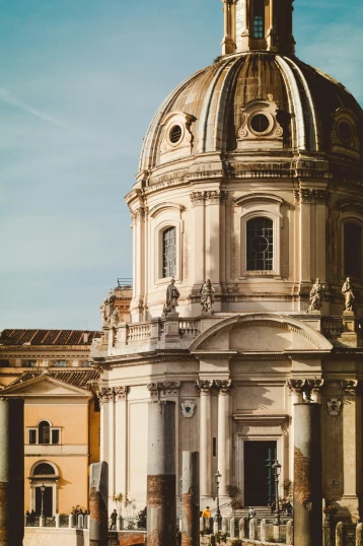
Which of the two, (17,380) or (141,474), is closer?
(141,474)

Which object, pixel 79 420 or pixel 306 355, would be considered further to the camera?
pixel 79 420

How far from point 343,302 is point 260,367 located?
569 centimetres

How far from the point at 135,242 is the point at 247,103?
8.72 meters

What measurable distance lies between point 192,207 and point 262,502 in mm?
13402

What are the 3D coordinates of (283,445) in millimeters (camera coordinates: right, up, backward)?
(4232, -7132, -54052)

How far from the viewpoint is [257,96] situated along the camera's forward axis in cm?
5806

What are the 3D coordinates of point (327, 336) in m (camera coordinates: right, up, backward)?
(6.09, -2.65, -54.66)

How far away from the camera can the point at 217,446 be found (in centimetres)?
5369

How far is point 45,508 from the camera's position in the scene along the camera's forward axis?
67.1m

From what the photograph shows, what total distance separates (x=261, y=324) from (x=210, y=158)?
805 cm

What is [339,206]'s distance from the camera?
58371mm

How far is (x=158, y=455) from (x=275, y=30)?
3616cm

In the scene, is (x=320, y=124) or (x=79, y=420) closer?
(x=320, y=124)

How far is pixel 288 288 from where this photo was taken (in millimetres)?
56632

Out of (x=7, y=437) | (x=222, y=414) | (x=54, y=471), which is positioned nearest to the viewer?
(x=7, y=437)

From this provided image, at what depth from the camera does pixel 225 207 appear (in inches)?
2257

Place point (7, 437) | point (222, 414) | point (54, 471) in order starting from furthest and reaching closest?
1. point (54, 471)
2. point (222, 414)
3. point (7, 437)

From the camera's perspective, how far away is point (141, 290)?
200ft

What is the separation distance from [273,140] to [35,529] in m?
19.8

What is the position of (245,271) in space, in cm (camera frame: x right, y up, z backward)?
(280, 7, -5693)

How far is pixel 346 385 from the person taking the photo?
54249 millimetres

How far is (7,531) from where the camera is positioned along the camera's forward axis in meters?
28.4
